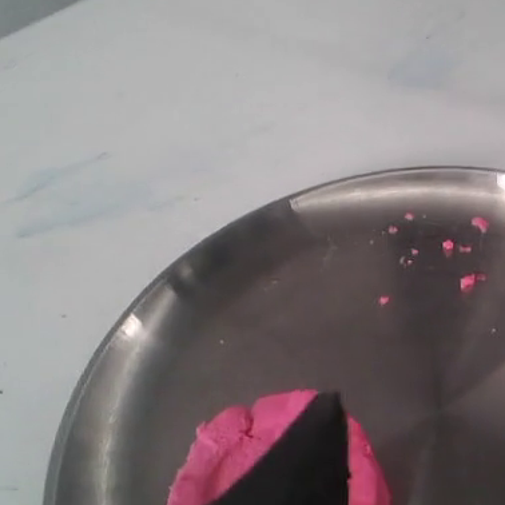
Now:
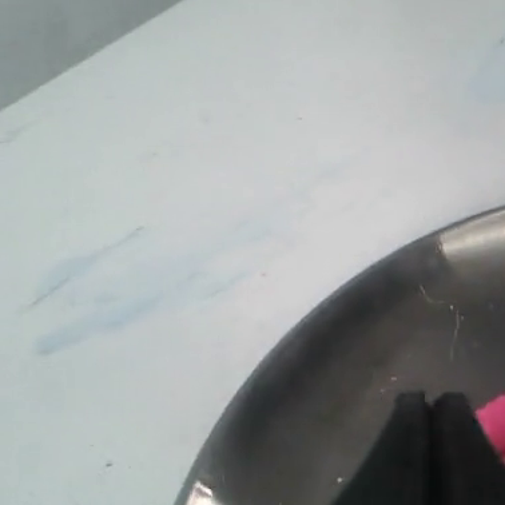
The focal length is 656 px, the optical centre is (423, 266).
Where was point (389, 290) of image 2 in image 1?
[283, 221]
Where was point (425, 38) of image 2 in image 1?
[367, 23]
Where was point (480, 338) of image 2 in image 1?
[343, 262]
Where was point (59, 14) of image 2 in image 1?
out of view
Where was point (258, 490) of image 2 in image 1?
[163, 341]
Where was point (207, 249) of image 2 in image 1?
[156, 175]
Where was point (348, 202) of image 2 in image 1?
[272, 152]
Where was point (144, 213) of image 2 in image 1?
[110, 140]
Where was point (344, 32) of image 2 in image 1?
[301, 8]
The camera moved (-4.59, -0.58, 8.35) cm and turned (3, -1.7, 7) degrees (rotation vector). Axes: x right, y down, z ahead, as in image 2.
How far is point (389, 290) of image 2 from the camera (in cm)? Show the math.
Same point in image 1: (283, 221)
Lens distortion: small
Corrected for the turn = (283, 221) rotated by (-3, 1.7, -7) degrees = (301, 272)
Disparity in x = 301 - 389 = -88 px
Pixels from centre = 301 - 423 = -122 px
Depth = (focal length × move right - pixels from centre × move ahead) / disparity = (656 × (-4.59) - (-122) × 8.35) / (-88) = (-3011.04 - (-1018.7)) / (-88) = -1992.34 / (-88) = 22.6 cm
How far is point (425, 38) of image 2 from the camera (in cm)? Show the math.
Same point in image 1: (367, 23)
Lens distortion: small
Corrected for the turn = (367, 23) rotated by (-3, 1.7, -7) degrees = (361, 69)
Disparity in x = 361 - 425 = -64 px
Pixels from centre = 361 - 423 = -62 px
Depth = (focal length × move right - pixels from centre × move ahead) / disparity = (656 × (-4.59) - (-62) × 8.35) / (-64) = (-3011.04 - (-517.7)) / (-64) = -2493.34 / (-64) = 39.0 cm
